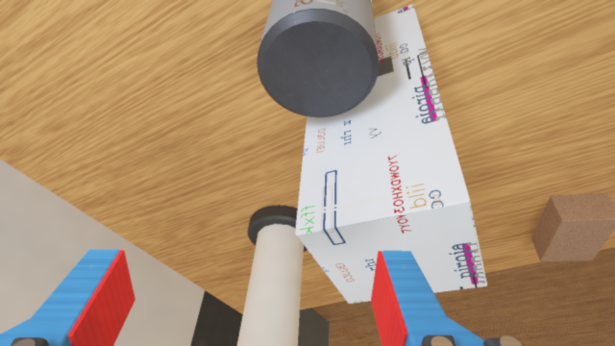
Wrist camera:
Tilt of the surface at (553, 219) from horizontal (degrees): 90
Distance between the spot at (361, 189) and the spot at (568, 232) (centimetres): 36.2
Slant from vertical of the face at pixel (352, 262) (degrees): 90
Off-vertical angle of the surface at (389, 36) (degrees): 0
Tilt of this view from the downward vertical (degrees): 47
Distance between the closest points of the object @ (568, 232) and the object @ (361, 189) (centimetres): 21.7
